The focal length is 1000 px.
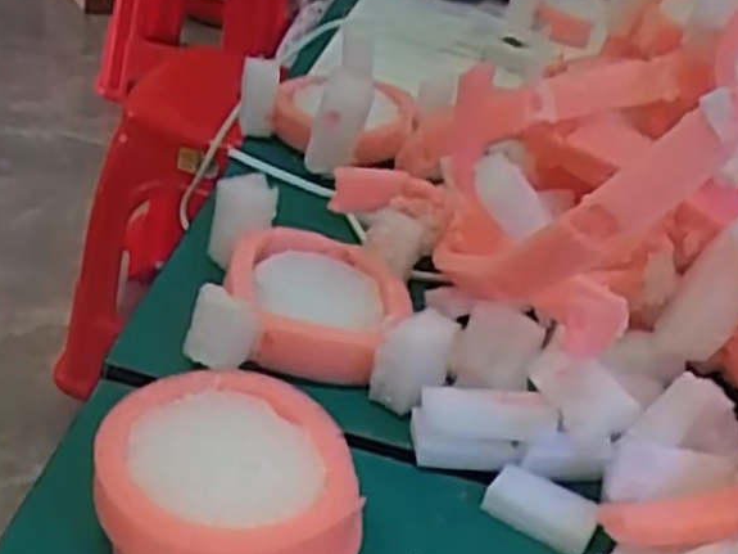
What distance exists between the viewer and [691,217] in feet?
1.83

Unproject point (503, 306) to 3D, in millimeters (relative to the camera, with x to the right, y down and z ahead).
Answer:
(67, 15, 502)

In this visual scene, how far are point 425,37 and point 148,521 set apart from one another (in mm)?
669

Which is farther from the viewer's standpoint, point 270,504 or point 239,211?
point 239,211

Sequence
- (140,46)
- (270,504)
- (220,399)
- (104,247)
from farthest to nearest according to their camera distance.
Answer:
(140,46), (104,247), (220,399), (270,504)

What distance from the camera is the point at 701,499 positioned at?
18.09 inches

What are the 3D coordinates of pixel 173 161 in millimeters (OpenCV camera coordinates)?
(-253, -149, 1282)

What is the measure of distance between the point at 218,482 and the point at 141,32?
206.4cm

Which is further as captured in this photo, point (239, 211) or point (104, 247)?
point (104, 247)

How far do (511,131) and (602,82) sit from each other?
0.06 m

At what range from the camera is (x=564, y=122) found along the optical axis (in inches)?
22.60

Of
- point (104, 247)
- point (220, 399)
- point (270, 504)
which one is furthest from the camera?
point (104, 247)

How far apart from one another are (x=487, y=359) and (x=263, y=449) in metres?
0.16

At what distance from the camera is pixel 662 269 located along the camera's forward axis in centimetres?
56.7

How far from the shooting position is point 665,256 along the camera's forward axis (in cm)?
56.7

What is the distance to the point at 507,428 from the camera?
471 mm

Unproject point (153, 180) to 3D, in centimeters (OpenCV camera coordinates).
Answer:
(-29.2, -13.0, 134.1)

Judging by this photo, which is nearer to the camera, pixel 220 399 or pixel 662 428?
pixel 220 399

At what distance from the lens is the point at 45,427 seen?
4.747 ft

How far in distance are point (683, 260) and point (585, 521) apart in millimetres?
193

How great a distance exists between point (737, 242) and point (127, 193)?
1044mm

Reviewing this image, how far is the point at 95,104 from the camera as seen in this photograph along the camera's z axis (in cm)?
243.0

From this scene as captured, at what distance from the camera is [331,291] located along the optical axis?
55.2 cm
